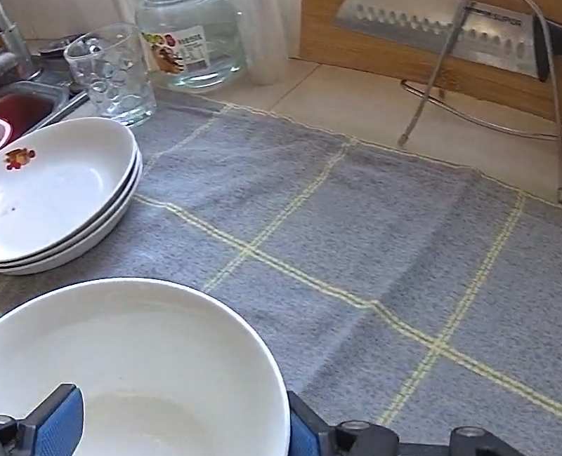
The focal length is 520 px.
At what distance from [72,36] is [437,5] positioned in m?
0.627

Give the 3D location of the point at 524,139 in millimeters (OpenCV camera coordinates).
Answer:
(221, -82, 430)

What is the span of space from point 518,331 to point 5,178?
453 mm

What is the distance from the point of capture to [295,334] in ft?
1.042

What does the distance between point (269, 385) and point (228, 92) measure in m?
0.475

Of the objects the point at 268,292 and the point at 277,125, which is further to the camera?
the point at 277,125

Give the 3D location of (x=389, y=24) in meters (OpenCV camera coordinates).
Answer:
(0.096, -0.169, 0.408)

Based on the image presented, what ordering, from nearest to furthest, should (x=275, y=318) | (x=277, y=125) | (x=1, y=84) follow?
(x=275, y=318)
(x=277, y=125)
(x=1, y=84)

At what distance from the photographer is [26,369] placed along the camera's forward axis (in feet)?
0.472

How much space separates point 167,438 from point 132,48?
1.426 feet

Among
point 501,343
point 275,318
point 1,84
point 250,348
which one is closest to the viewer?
point 250,348

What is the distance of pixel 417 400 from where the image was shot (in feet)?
0.904

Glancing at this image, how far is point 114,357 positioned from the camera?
15.4 centimetres

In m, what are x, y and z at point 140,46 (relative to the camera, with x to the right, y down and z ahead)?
(-0.137, -0.189, 0.502)

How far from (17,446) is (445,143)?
0.420 metres

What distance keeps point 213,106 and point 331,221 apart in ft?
0.706

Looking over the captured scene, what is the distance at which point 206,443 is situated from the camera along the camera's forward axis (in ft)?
0.457

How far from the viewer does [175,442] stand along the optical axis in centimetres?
14.3

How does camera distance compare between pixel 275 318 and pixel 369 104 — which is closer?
pixel 275 318

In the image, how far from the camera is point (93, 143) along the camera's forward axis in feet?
1.500

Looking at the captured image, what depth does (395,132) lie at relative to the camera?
460 mm

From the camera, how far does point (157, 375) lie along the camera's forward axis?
15.2cm
